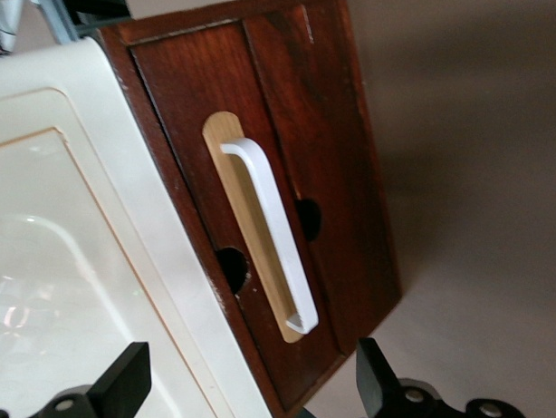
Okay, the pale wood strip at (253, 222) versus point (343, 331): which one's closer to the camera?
That's the pale wood strip at (253, 222).
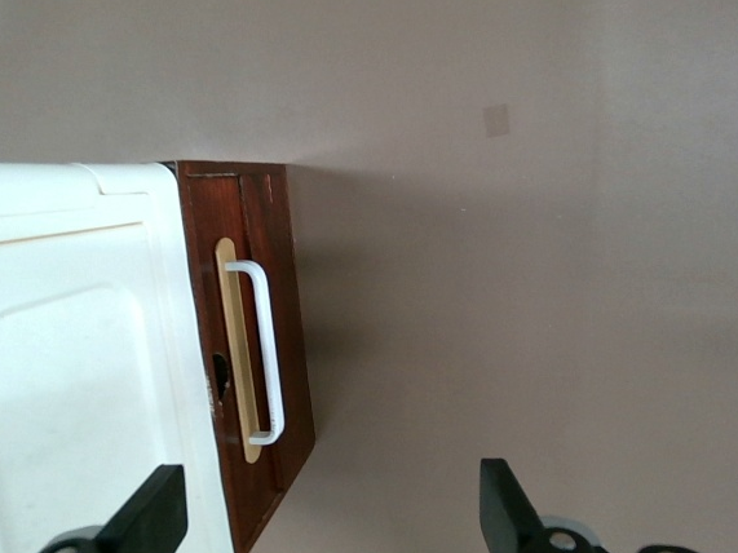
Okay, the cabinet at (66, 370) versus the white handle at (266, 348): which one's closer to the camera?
That's the cabinet.
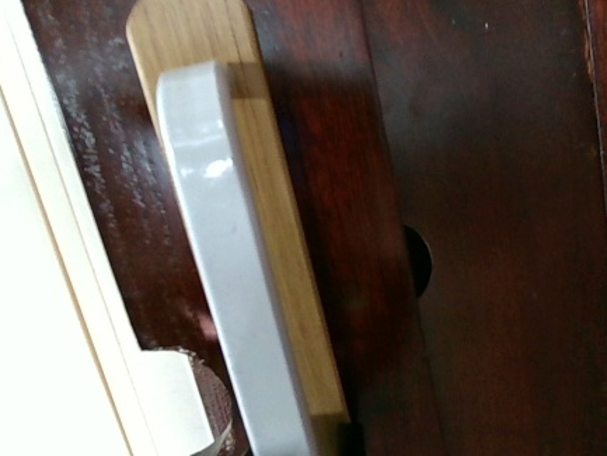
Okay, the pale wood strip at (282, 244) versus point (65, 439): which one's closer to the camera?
That's the pale wood strip at (282, 244).
